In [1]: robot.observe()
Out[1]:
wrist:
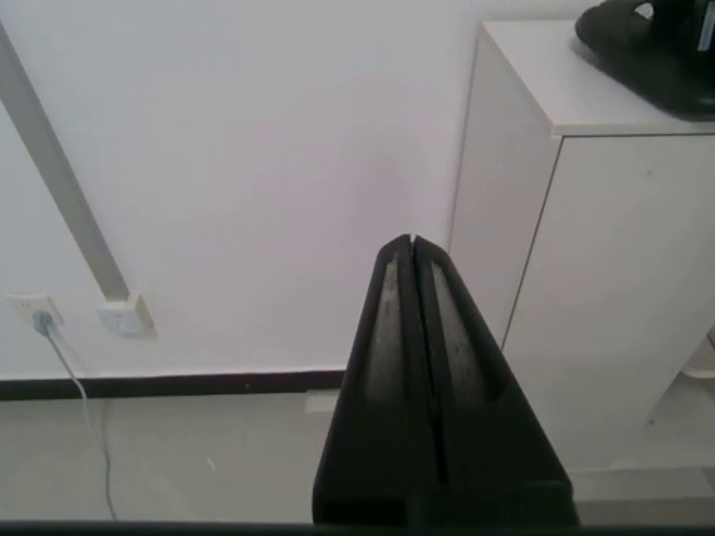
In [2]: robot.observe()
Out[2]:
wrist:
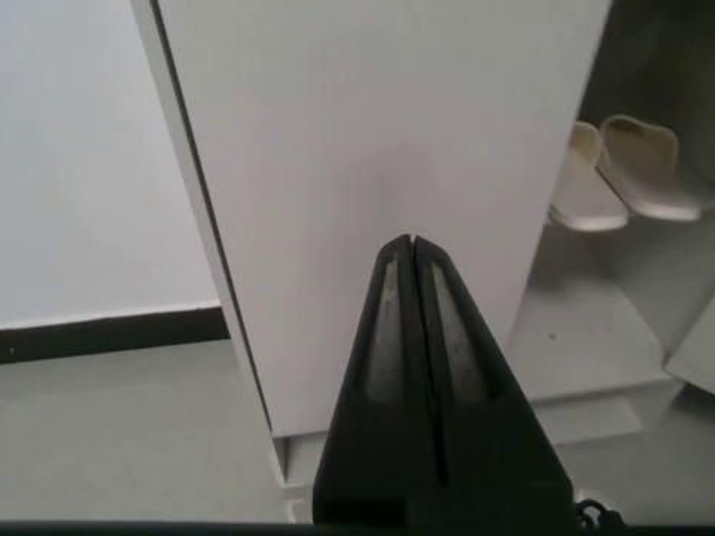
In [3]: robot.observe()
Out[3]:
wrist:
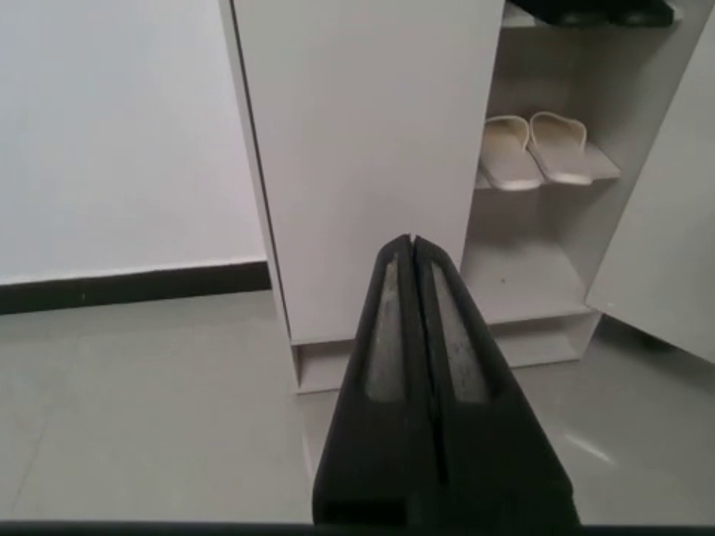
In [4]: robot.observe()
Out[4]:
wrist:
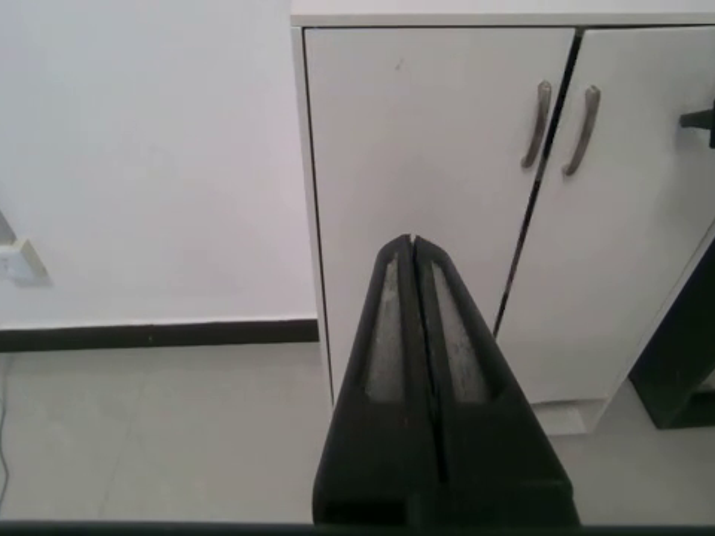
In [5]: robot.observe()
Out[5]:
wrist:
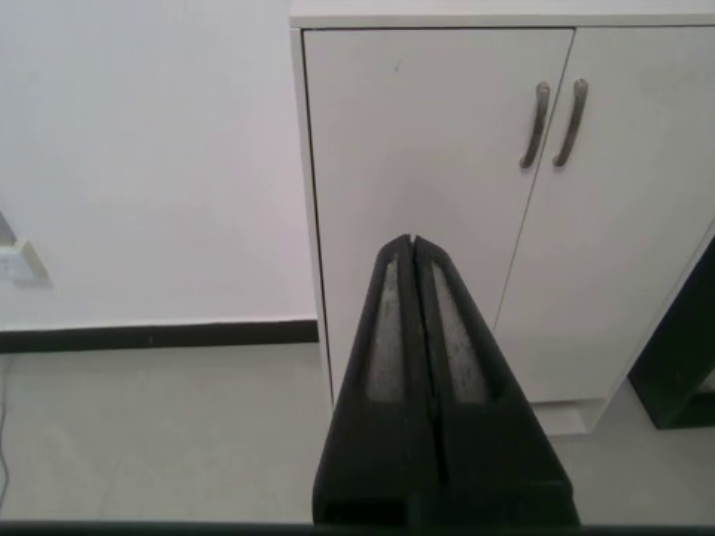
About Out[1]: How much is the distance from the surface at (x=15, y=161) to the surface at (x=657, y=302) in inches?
35 in
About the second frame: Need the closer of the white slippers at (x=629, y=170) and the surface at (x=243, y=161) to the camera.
The surface at (x=243, y=161)
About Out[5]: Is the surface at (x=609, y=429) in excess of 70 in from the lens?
No
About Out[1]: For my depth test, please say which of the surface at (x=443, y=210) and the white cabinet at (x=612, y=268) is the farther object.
The surface at (x=443, y=210)
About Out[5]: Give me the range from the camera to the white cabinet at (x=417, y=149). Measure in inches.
21 in
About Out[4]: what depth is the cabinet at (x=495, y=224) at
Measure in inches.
24 in
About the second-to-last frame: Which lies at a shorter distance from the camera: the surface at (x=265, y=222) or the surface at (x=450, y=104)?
The surface at (x=450, y=104)
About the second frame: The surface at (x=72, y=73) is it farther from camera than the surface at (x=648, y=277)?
No
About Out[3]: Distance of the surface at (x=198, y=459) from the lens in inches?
32 in
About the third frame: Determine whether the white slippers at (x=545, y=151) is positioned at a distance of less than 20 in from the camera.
No
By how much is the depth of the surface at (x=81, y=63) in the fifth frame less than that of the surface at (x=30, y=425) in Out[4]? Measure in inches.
12 in
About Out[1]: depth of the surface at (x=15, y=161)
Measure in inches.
29 in
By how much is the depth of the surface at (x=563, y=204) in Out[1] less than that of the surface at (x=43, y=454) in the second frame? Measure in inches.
11 in
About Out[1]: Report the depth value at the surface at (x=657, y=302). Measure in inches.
21 in
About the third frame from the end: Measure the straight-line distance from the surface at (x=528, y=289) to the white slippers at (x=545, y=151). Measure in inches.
10 in
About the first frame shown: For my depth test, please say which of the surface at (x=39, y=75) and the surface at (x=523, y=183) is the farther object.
The surface at (x=39, y=75)
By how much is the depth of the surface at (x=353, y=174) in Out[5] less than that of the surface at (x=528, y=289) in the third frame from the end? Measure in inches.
13 in
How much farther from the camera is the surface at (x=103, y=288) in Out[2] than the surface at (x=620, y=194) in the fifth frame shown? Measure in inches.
6 in
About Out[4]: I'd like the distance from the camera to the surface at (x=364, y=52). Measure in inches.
18 in
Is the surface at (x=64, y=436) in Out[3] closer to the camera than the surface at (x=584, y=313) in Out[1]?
No
